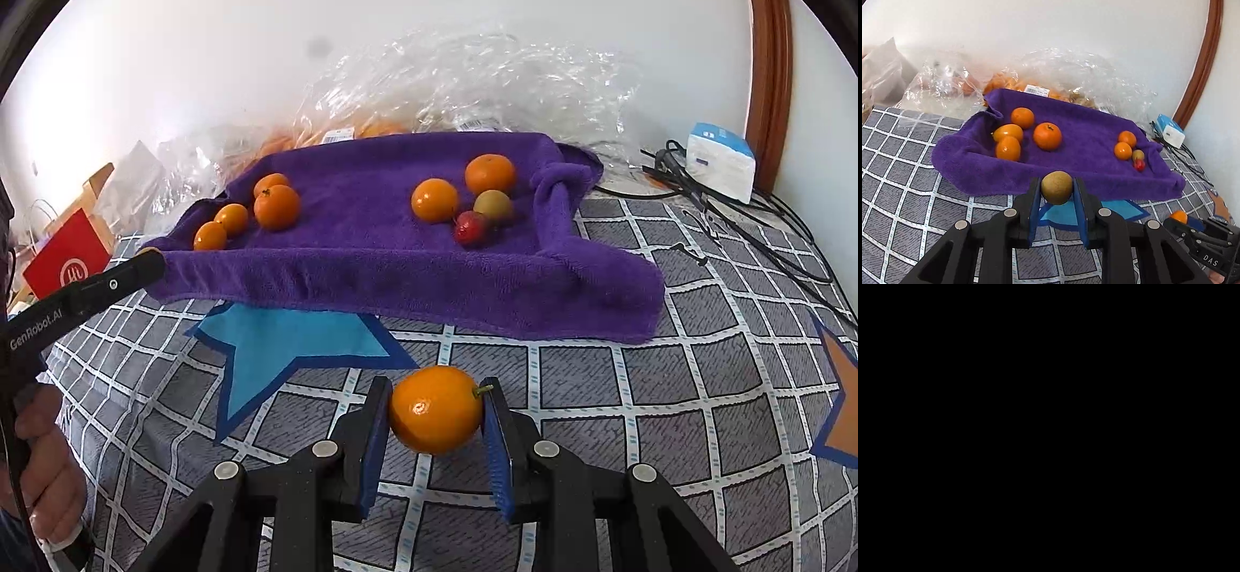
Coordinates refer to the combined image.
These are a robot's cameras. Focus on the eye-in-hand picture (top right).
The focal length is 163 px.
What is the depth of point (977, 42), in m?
0.37
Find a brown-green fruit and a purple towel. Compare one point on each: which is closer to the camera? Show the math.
Brown-green fruit: at (1056, 187), depth ~ 10.8 cm
Purple towel: at (1086, 126), depth ~ 35.4 cm
Comparison: 10.8 < 35.4
Closer: brown-green fruit
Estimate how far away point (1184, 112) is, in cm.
55.8
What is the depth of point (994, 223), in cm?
6.7
